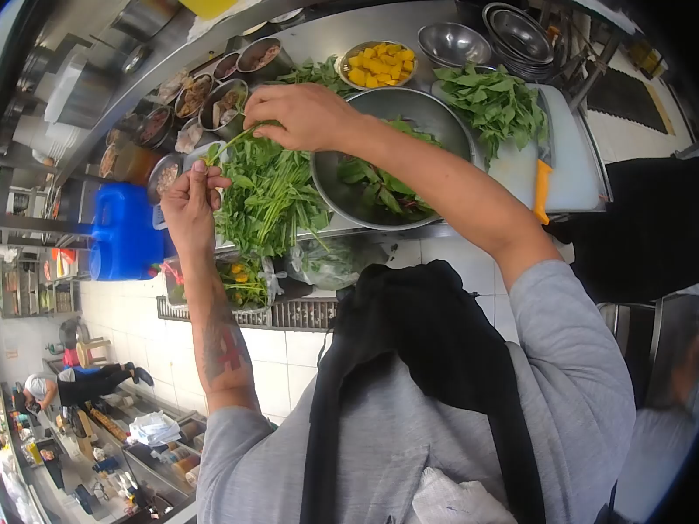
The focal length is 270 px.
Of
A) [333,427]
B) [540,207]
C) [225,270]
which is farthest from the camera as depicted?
[225,270]

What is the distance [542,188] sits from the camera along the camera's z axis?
461mm

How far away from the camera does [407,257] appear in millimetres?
1378

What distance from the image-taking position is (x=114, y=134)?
0.833 m

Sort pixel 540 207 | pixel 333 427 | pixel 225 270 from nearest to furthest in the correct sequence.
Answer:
pixel 333 427
pixel 540 207
pixel 225 270

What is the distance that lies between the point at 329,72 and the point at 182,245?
63.6 cm

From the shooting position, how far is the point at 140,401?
1.896 meters

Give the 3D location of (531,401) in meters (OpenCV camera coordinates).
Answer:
(0.145, 0.104, 0.150)

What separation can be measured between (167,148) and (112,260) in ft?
1.355

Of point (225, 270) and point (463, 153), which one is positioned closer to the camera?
point (463, 153)

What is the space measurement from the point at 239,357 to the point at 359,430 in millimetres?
239

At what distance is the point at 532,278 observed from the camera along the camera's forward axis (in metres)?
0.221

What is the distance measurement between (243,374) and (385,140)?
15.29 inches

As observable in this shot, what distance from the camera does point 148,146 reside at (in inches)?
25.29

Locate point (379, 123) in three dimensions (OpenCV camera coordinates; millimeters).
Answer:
(37, -157, 273)

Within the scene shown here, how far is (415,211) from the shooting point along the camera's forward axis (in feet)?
1.726

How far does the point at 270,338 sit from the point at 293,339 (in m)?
0.175

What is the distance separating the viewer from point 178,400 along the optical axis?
1.872 m

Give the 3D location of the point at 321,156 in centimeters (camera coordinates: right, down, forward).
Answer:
(-5.9, -23.5, 55.9)

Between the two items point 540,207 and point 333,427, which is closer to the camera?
point 333,427

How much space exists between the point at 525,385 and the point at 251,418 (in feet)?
1.066

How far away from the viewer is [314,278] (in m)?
1.065
